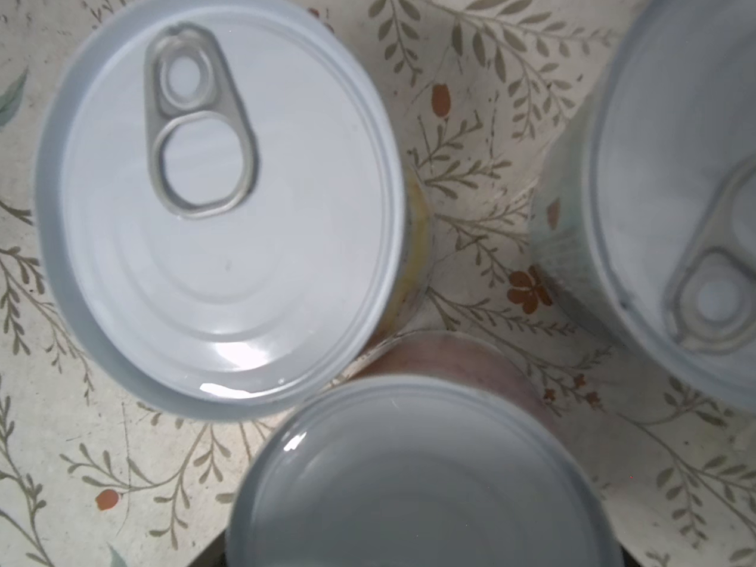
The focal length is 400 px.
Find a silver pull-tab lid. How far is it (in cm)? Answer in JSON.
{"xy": [189, 83], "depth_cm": 7.5}
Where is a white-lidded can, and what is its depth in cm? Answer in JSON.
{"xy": [236, 234], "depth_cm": 7.6}
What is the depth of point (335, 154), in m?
0.07
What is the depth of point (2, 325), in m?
0.16
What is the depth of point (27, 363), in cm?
15.6
